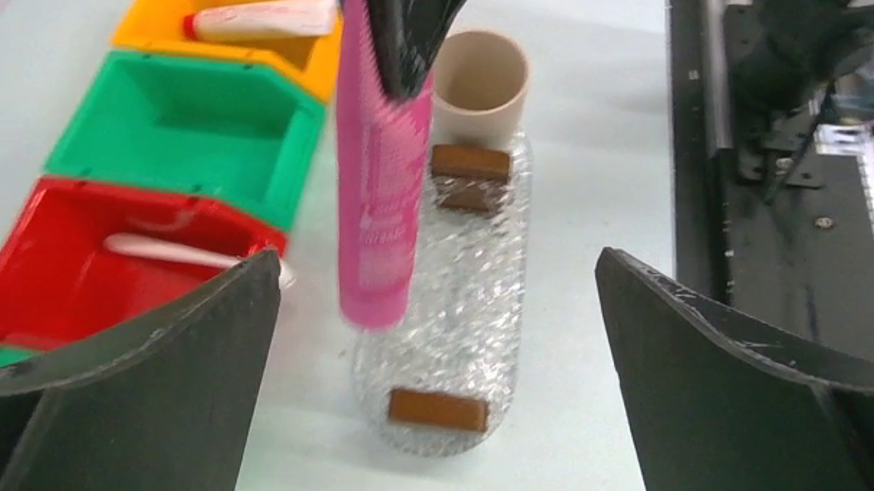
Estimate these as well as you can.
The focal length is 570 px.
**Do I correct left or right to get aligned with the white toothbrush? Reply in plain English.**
That's left.

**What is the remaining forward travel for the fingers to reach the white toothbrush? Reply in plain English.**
Still 6.8 in.

